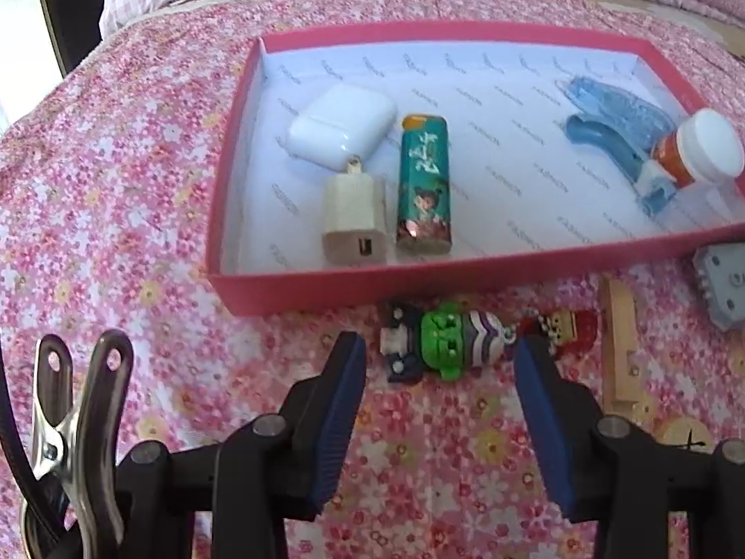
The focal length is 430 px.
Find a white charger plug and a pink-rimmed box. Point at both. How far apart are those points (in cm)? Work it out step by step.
White charger plug: pixel (356, 238), depth ~ 15.9 cm
Pink-rimmed box: pixel (317, 288), depth ~ 14.5 cm
Gap in the image plane ~ 2.1 cm
Depth gap = 15.9 - 14.5 = 1.4 cm
Total distance = sqrt(gap in the image plane**2 + depth gap**2) = sqrt(2.1**2 + 1.4**2) = 2.5 cm
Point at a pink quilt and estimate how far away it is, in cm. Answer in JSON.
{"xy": [441, 552], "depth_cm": 11.5}
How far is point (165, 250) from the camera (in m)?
0.168
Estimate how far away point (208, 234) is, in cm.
14.0
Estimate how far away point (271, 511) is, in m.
0.054
